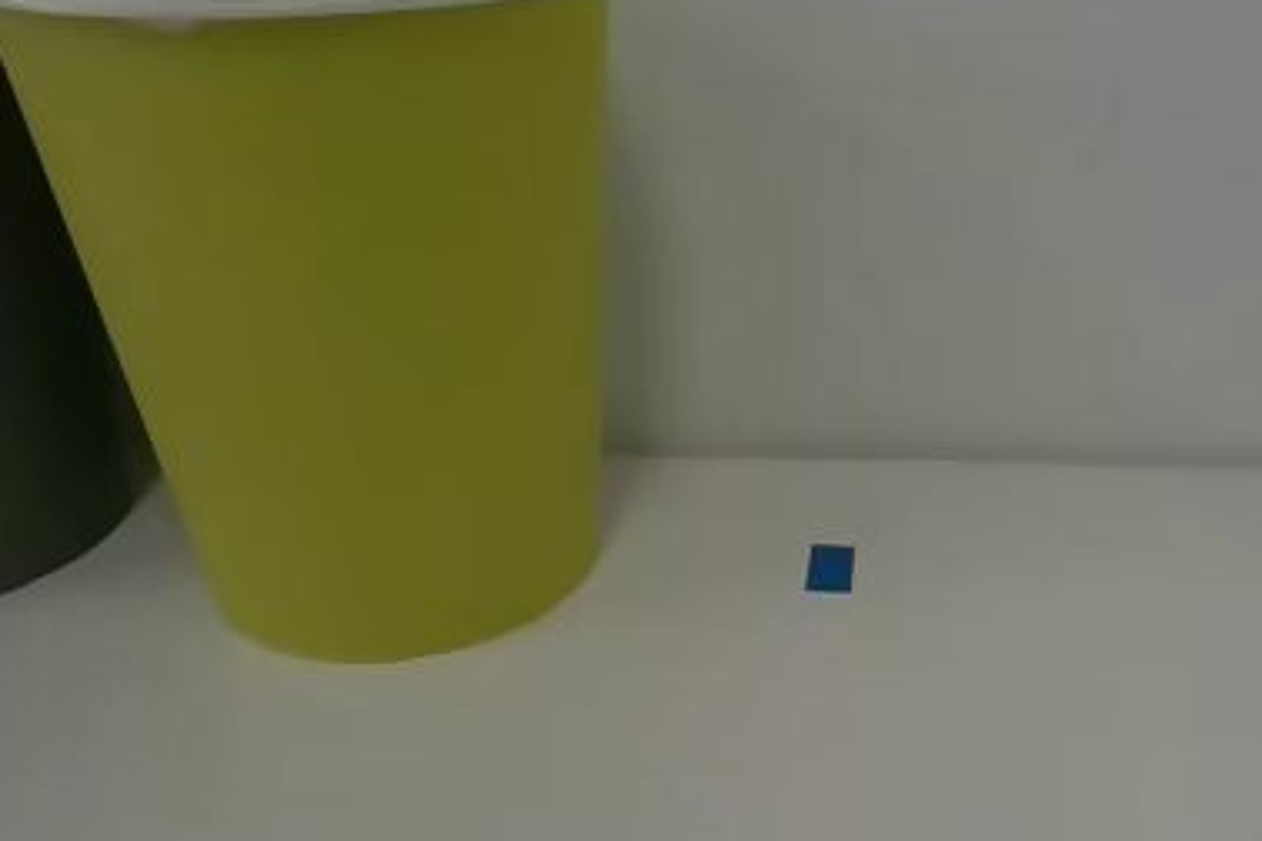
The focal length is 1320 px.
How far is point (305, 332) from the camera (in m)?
0.41
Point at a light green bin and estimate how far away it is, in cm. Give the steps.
Location: (362, 318)
Endpoints: (98, 298), (602, 298)
Size in the image = 602 − 98 = 504 px
Actual size ≈ 17.0 cm
Distance from the camera = focal length × actual size ÷ size in the image = 1320 × 17.0 ÷ 504 = 44.5 cm
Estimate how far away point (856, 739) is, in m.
0.46
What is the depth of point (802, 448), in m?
0.65
